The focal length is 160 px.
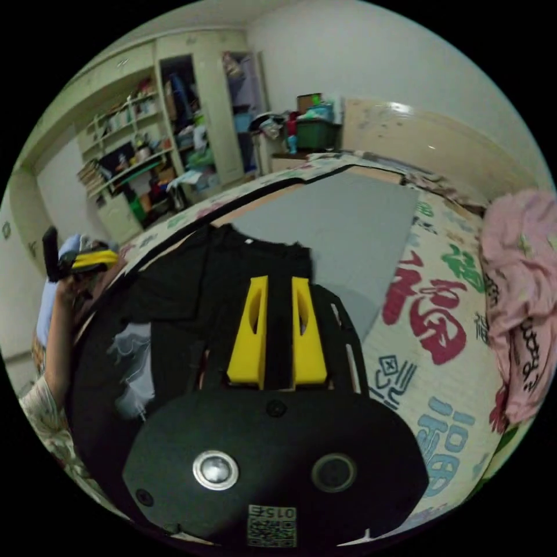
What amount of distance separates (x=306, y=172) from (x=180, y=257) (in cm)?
114.8

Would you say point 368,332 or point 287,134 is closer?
point 368,332

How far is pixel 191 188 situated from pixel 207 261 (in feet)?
10.036

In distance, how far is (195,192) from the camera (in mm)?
2641

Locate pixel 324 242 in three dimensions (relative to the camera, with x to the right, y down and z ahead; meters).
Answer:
(0.136, -0.112, 0.449)

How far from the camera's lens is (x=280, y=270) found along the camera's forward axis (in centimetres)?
37.3

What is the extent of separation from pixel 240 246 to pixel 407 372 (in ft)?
1.606

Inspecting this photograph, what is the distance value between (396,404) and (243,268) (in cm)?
42.1

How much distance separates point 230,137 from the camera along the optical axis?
7.770 ft

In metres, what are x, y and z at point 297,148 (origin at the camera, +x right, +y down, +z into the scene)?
(0.297, -1.882, 1.863)

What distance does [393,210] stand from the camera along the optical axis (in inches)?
22.46

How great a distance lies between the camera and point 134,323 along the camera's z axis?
32.9 cm

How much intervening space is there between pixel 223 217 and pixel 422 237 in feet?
2.593

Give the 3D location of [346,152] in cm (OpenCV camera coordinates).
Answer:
(92.6, -171.9, 168.3)

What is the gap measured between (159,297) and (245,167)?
384.8 centimetres

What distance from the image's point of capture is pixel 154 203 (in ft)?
8.304

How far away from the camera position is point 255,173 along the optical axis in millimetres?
3214

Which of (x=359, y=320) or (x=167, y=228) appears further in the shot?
(x=167, y=228)

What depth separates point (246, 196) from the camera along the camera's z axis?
0.770 m

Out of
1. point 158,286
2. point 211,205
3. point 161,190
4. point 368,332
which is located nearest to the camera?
point 368,332

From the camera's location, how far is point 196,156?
2.260 m

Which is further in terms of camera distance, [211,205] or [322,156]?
[322,156]

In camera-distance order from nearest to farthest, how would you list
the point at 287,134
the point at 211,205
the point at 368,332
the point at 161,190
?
the point at 368,332 → the point at 211,205 → the point at 287,134 → the point at 161,190
